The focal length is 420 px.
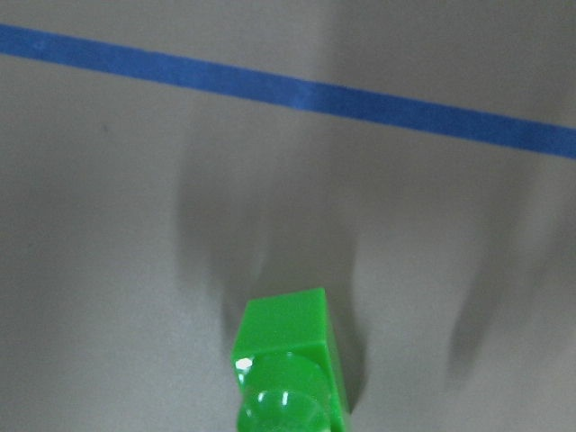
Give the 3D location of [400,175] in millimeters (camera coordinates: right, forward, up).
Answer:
(42, 155, 14)

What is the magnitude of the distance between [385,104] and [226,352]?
0.395ft

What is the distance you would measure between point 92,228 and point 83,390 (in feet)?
0.259

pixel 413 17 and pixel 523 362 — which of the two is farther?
pixel 523 362

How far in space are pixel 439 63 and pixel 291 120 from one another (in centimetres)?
5.5

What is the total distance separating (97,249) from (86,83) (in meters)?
0.065

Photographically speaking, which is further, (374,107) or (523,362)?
(523,362)

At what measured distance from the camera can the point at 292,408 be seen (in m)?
0.120

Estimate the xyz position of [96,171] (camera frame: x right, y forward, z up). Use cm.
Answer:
(-7.5, 16.2, 1.7)

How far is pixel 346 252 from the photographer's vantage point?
0.538 feet

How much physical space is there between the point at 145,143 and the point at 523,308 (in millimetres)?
161

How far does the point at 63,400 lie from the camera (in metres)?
0.192

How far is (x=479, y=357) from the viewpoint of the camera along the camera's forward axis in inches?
6.77

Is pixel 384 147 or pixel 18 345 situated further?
pixel 18 345

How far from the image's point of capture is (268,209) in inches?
6.35

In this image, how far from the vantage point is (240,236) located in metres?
0.165

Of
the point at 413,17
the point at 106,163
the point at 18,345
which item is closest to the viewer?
the point at 413,17

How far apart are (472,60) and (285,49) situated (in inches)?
2.54

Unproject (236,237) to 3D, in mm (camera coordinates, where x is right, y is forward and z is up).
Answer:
(-21, 165, -9)

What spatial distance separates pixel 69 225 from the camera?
0.554 ft

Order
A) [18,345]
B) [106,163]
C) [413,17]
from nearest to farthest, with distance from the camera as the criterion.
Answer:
[413,17] < [106,163] < [18,345]

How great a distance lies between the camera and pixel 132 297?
0.577 feet

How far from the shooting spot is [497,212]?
0.156 metres
